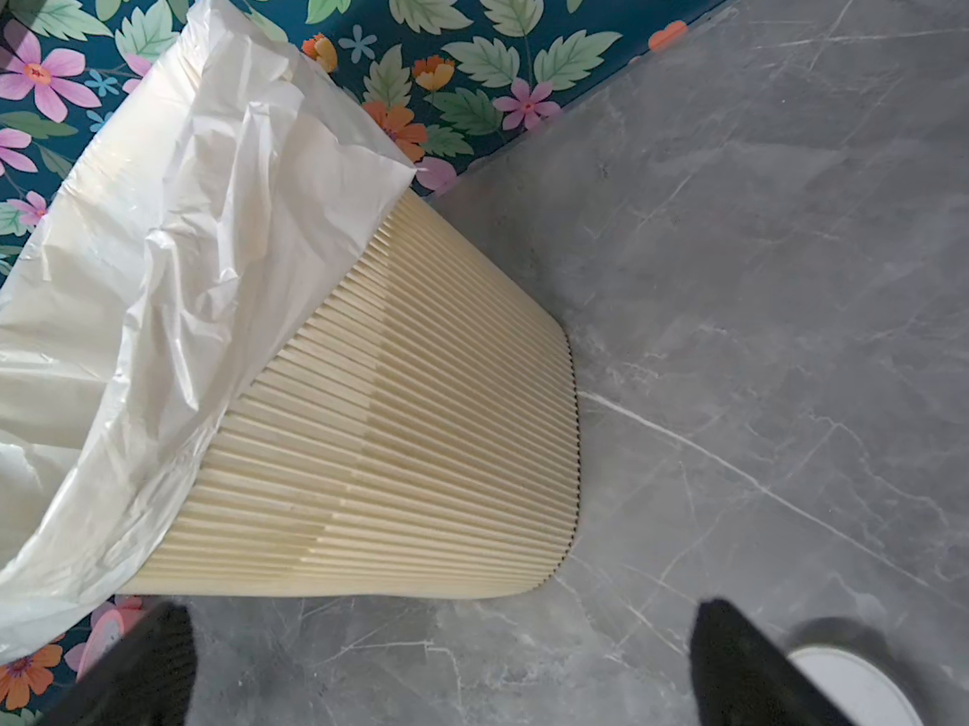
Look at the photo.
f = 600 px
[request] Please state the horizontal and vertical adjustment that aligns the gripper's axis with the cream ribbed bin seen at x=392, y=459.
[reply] 0.015 m left / 0.095 m down
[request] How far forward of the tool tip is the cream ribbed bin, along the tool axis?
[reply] about 0.147 m
